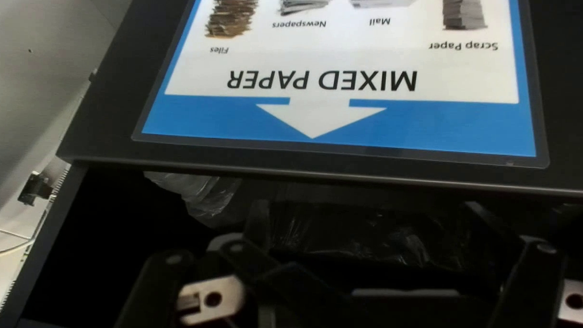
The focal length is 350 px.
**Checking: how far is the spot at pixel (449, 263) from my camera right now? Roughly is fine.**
0.56 metres.

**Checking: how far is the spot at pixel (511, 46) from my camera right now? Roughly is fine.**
0.25 metres.

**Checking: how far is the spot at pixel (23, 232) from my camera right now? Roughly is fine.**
0.62 metres.

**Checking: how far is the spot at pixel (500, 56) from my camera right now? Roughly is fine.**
0.25 metres.

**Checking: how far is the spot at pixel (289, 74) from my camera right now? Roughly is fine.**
0.28 metres.

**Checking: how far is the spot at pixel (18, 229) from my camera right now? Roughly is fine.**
0.62 metres.

